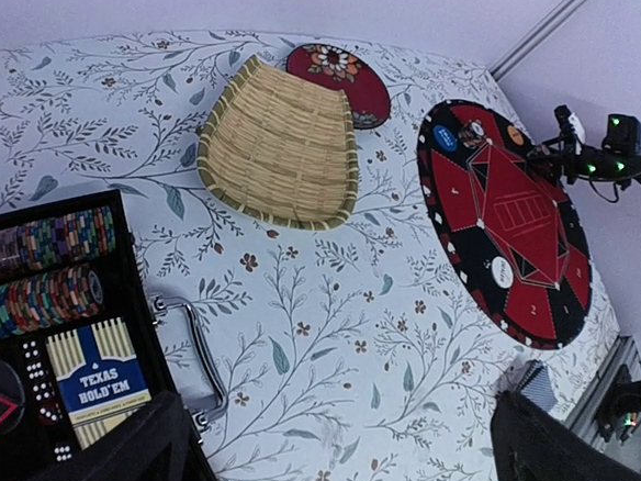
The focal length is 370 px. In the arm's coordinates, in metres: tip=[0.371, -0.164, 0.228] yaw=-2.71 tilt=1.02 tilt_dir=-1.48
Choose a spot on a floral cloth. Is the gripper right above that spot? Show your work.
Floral cloth: at (361, 364)
Going straight down, the gripper lands at: (213, 406)
Offset right in the picture ≈ 0.141 m
Offset up in the picture ≈ 0.048 m
Picture right, in the arm's axes = (cos(yaw), sin(yaw)) = (cos(-2.71), sin(-2.71)) = (-0.908, -0.418)
Picture up, in the arm's axes = (-sin(yaw), cos(yaw)) = (0.418, -0.908)
Move = offset right × picture right + offset up × picture up = 0.141 × (-0.908, -0.418) + 0.048 × (0.418, -0.908) = (-0.108, -0.103) m
Target = tip + move = (0.371, -0.164) + (-0.108, -0.103) = (0.263, -0.267) m
Distance to move = √((-0.108)² + (-0.103)²) = 0.149 m
Lined up (within 0.02 m)? 0.149 ≥ 0.02, so no
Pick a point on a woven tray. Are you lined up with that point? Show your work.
Woven tray: at (277, 156)
Going straight down, the gripper lands at: (213, 406)
Offset right in the picture ≈ 0.037 m
Offset up in the picture ≈ 0.254 m
Picture right, in the arm's axes = (cos(yaw), sin(yaw)) = (cos(-2.71), sin(-2.71)) = (-0.908, -0.418)
Picture up, in the arm's axes = (-sin(yaw), cos(yaw)) = (0.418, -0.908)
Move = offset right × picture right + offset up × picture up = 0.037 × (-0.908, -0.418) + 0.254 × (0.418, -0.908) = (0.073, -0.246) m
Target = tip + move = (0.371, -0.164) + (0.073, -0.246) = (0.444, -0.410) m
Distance to move = √(0.073² + (-0.246)²) = 0.257 m
Lined up (within 0.02 m)? 0.257 ≥ 0.02, so no
